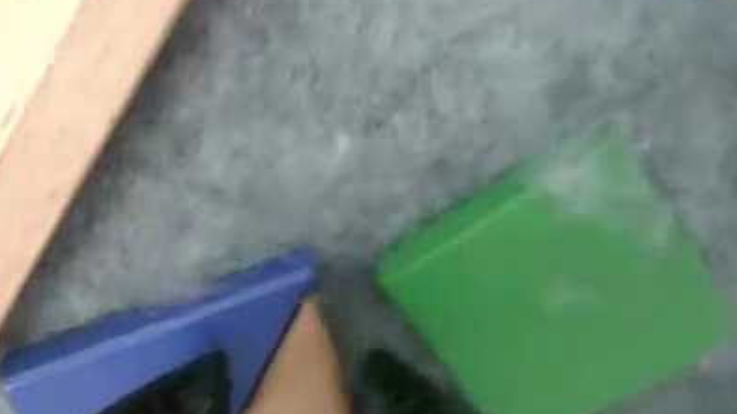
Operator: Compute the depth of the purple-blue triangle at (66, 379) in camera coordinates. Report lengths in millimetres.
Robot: 125 millimetres
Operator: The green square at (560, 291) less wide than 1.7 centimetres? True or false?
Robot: false
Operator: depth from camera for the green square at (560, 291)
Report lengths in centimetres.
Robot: 11.6 centimetres
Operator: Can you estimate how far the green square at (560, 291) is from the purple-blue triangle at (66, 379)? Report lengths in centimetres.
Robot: 7.1 centimetres
